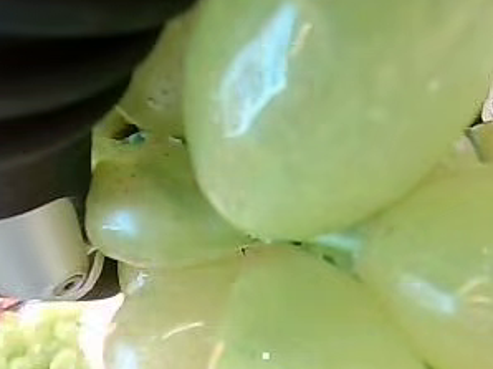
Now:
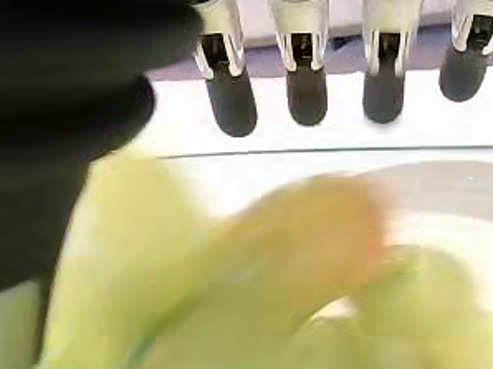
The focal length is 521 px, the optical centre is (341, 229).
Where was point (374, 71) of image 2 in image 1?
moved
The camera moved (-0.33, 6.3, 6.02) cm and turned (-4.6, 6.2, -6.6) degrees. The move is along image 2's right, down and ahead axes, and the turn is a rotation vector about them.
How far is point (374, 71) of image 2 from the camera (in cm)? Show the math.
Match in image 1: it moved, so can't triangulate
Estimated depth ≈ 15.2 cm
